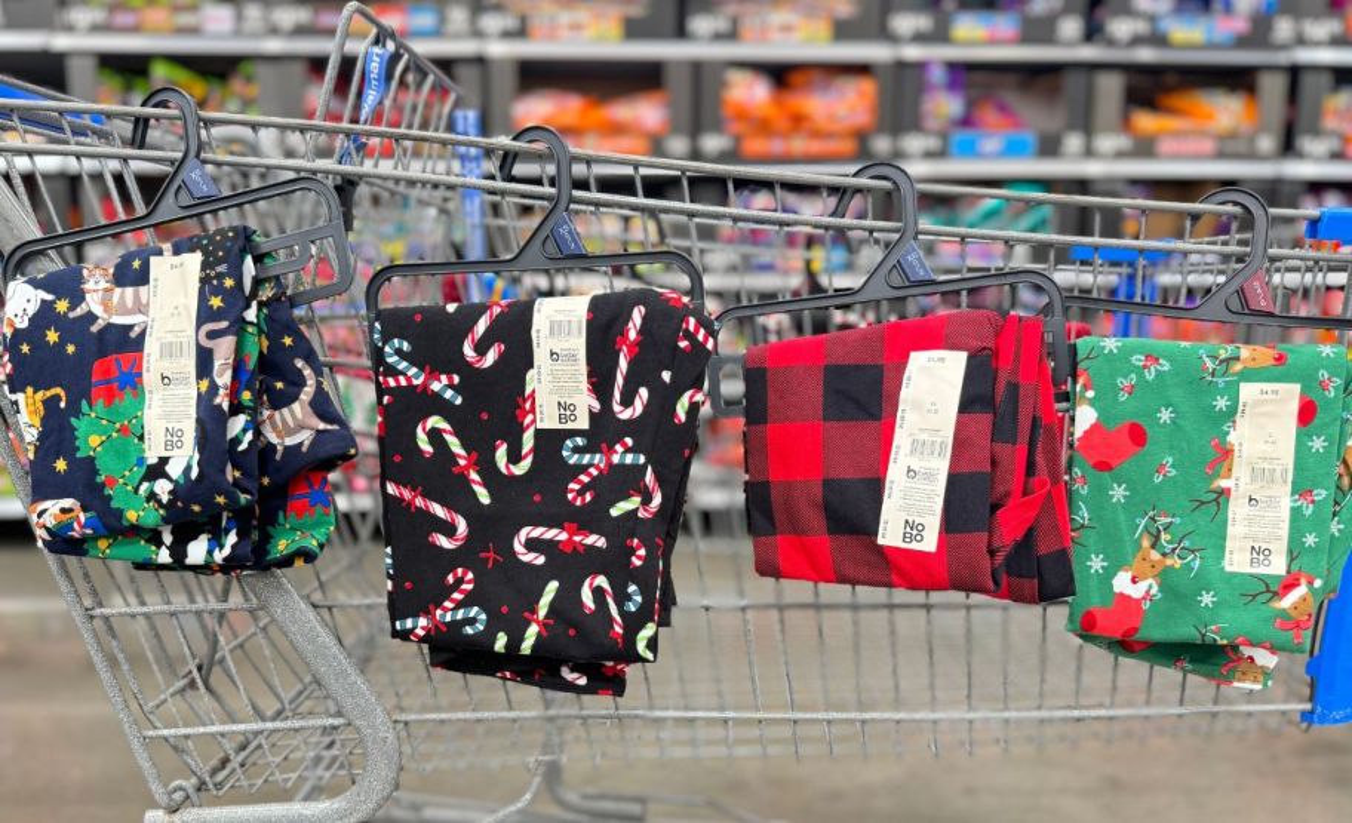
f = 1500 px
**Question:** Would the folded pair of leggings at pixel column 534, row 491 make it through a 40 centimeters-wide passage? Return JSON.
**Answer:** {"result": true}

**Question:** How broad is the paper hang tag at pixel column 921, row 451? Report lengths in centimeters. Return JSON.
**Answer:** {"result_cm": 4.2}

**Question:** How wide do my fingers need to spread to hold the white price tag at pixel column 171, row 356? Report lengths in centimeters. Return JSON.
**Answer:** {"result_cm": 3.6}

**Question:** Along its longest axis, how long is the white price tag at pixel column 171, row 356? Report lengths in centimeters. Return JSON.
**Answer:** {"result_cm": 13.6}

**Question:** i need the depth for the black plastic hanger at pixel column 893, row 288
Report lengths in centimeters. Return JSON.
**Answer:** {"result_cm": 109.3}

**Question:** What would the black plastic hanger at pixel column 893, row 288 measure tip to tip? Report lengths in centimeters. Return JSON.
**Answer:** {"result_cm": 24.4}

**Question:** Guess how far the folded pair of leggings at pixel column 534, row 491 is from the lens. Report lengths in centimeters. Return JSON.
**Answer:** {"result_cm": 106.2}

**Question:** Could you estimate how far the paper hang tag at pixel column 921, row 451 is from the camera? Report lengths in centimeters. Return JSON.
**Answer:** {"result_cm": 107.8}

